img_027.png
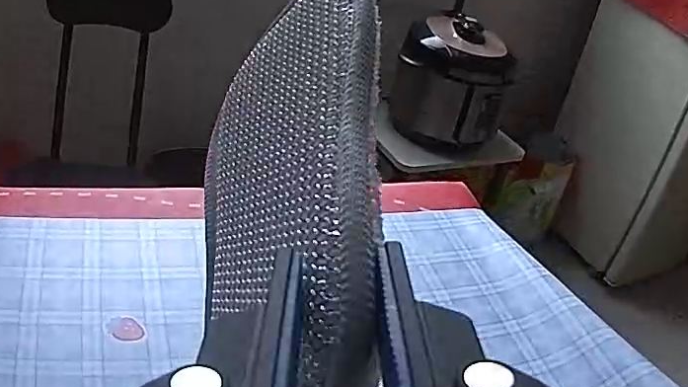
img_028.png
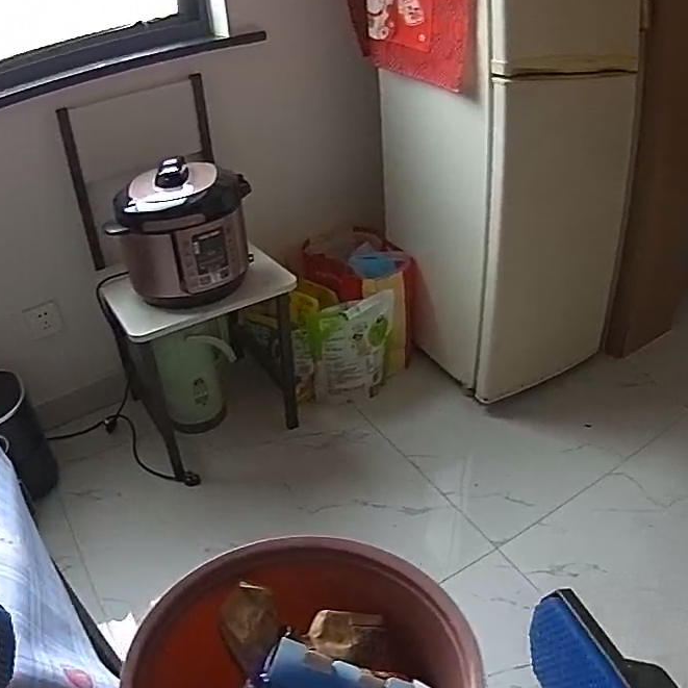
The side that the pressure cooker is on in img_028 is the left.
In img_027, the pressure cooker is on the right.
